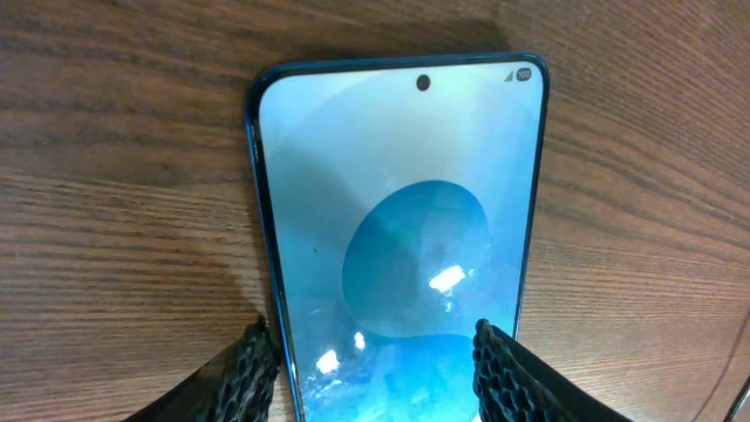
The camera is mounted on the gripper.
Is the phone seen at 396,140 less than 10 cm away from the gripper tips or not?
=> Yes.
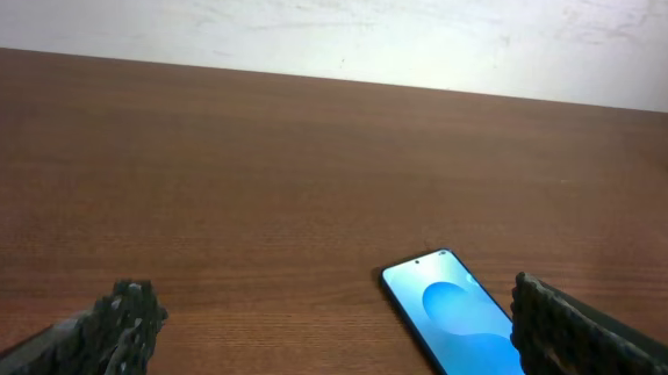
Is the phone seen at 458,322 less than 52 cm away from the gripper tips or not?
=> Yes.
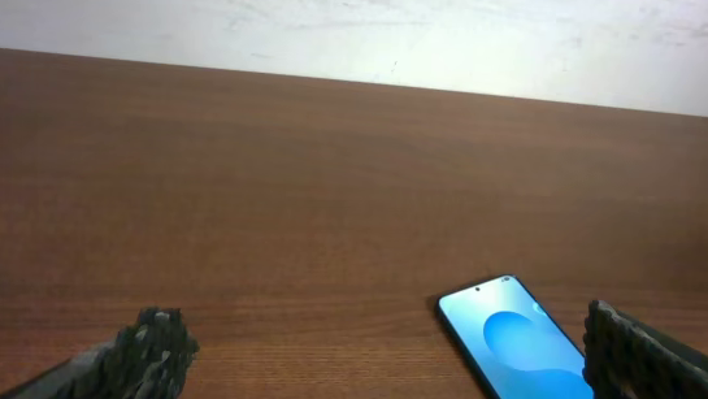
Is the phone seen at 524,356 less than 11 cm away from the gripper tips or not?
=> No.
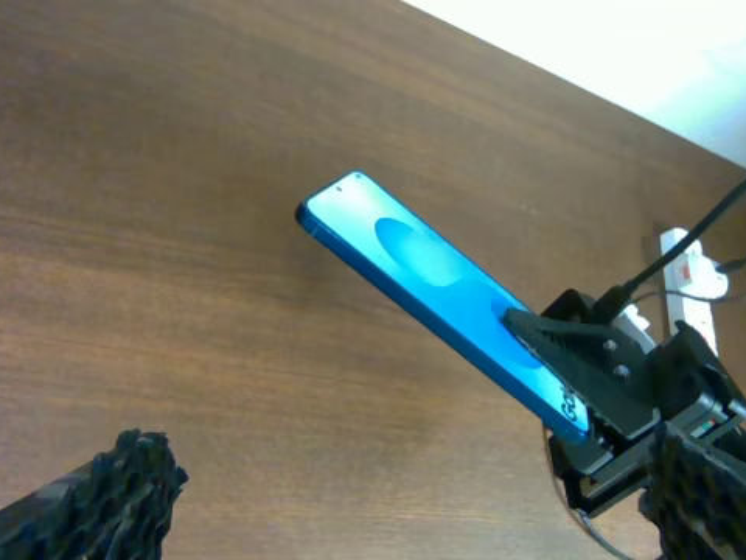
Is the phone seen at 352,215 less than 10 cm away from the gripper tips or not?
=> No.
